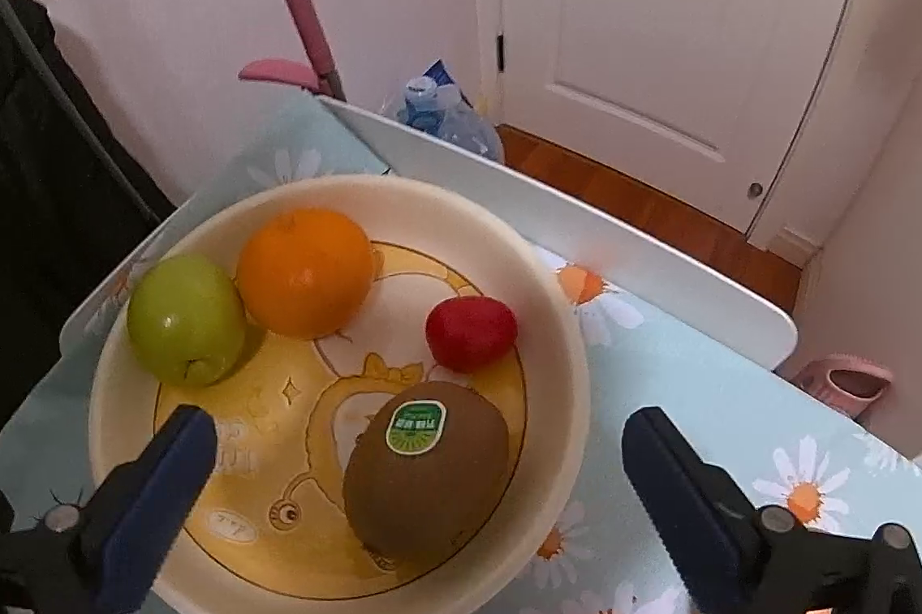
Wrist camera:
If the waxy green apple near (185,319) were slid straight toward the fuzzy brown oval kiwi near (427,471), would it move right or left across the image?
Right

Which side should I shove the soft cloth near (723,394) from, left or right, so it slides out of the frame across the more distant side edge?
Right

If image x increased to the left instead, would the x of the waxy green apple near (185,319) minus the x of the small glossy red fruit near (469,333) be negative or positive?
Positive

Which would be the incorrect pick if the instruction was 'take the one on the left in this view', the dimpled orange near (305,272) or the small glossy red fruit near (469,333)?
The small glossy red fruit

